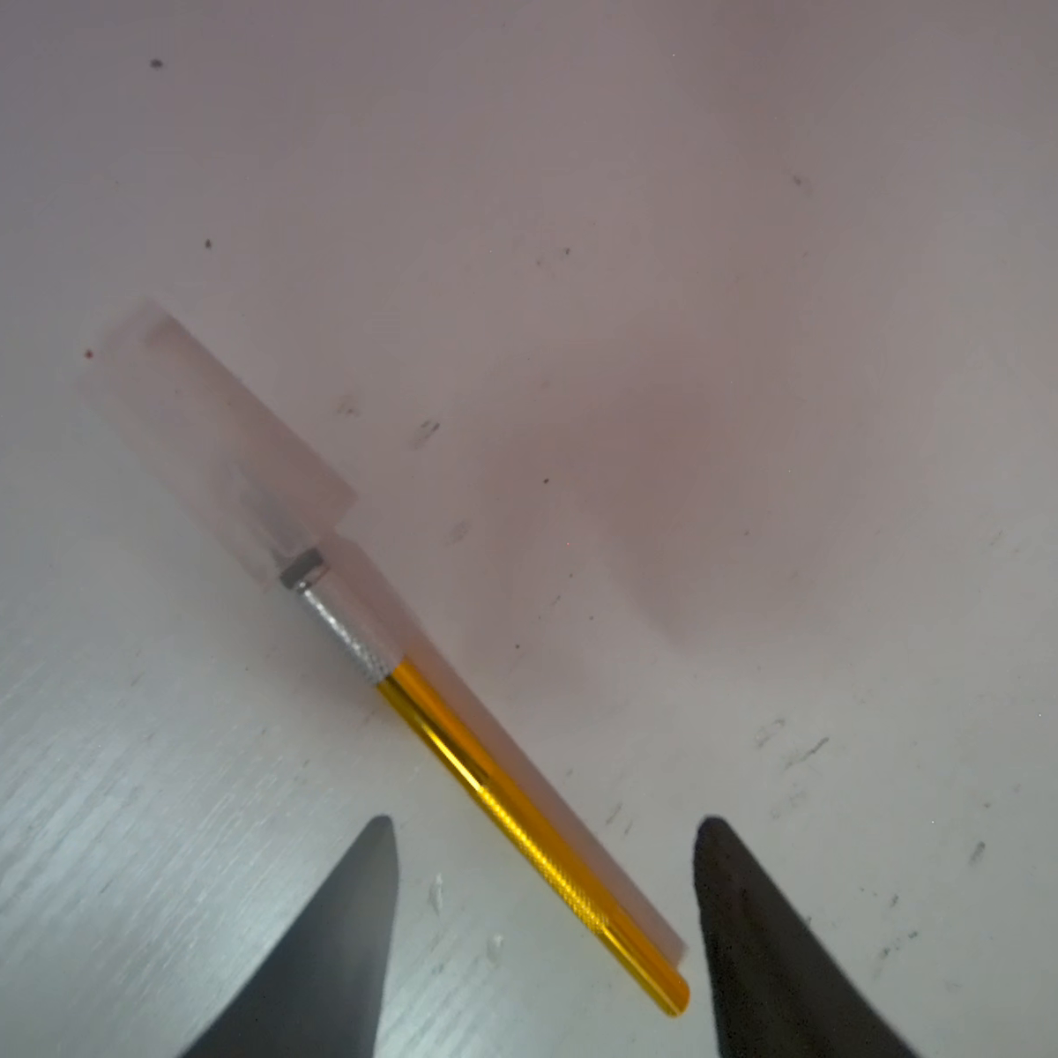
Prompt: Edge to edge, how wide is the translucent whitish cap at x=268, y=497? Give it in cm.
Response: 2.0 centimetres.

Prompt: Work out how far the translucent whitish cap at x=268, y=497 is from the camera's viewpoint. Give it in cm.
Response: 10.2 centimetres.

